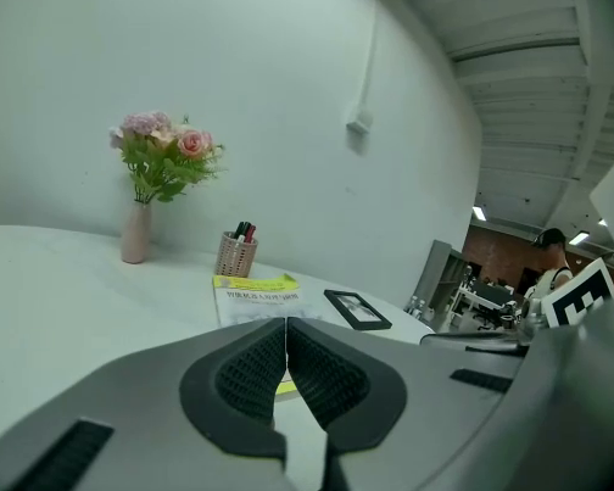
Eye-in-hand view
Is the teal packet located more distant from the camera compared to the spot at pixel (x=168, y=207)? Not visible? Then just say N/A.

N/A

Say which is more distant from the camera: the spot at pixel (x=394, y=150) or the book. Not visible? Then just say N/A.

spot at pixel (x=394, y=150)

